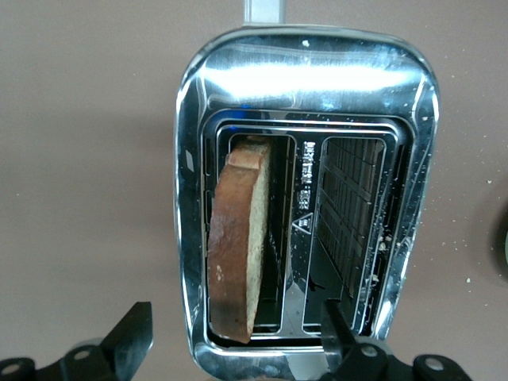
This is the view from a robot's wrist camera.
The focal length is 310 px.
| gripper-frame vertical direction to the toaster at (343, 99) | Up. |
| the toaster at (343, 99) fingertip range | 4.9in. |
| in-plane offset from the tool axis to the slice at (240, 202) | Right by 0.1in, up by 2.4in. |
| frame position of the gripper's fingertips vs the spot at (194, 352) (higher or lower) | Higher. |
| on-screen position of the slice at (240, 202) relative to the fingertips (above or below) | Above. |
